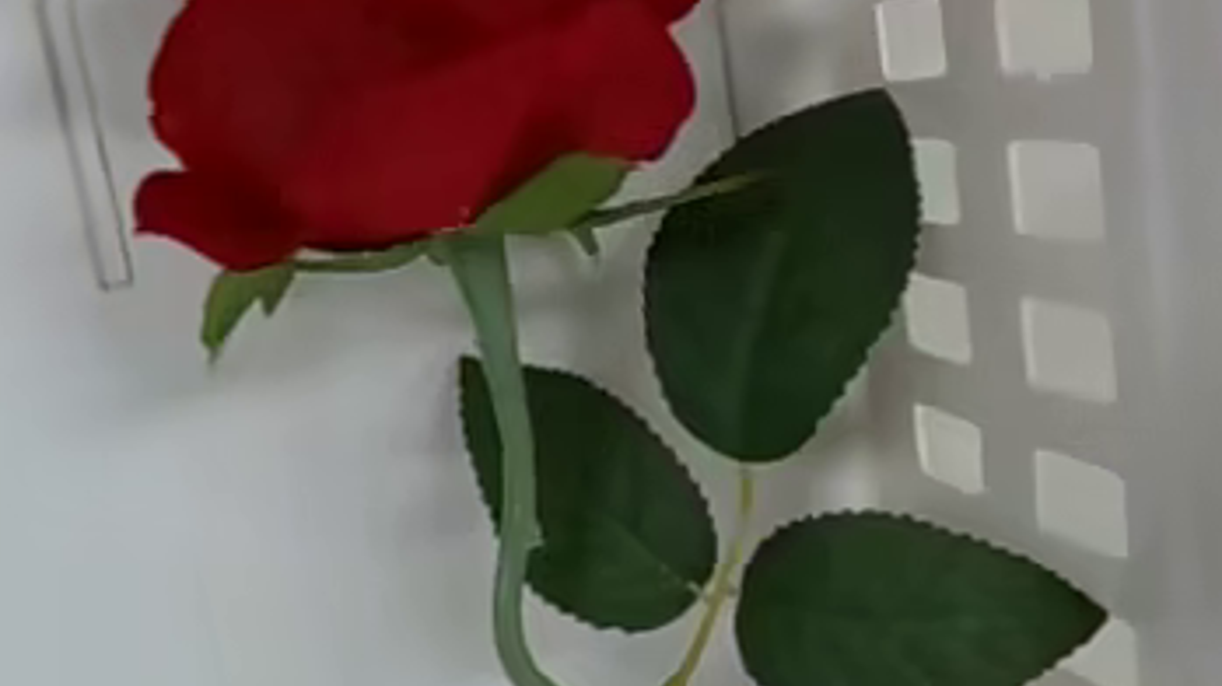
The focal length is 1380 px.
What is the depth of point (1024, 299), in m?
0.230
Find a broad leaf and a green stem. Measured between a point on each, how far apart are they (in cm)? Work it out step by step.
Broad leaf: pixel (859, 614), depth ≈ 21.7 cm
Green stem: pixel (484, 281), depth ≈ 20.2 cm
Gap in the image plane ≈ 7.6 cm
Depth gap = 21.7 - 20.2 = 1.5 cm
Total distance = sqrt(gap in the image plane^2 + depth gap^2) = sqrt(7.6^2 + 1.5^2) = 7.7 cm
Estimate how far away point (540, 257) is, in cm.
25.0
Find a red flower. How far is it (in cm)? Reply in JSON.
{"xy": [372, 15], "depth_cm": 17.1}
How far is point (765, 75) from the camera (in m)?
0.259
